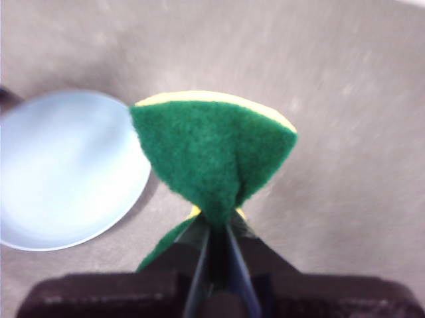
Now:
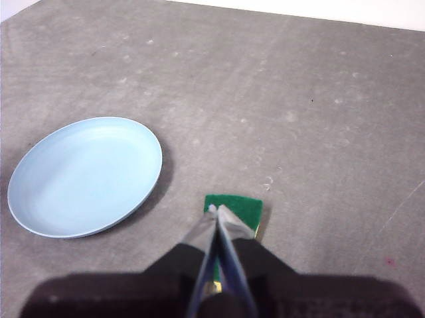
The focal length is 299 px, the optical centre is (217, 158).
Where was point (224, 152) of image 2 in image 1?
hidden
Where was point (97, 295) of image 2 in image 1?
on the gripper
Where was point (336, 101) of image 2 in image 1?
[345, 89]
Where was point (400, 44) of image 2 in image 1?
[417, 24]
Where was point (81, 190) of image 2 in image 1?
[56, 184]
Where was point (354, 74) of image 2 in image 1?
[366, 57]
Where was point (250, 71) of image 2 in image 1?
[252, 40]
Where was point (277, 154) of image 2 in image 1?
hidden
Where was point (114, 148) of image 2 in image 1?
[93, 132]
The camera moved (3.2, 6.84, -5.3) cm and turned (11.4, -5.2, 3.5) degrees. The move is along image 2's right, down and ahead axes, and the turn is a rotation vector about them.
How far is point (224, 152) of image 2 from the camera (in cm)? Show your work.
In image 1: hidden, so can't triangulate
Depth by eye ≈ 44.0 cm
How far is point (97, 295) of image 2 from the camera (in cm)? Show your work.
In image 1: it moves with the camera, so can't triangulate
Depth by eye ≈ 5.3 cm
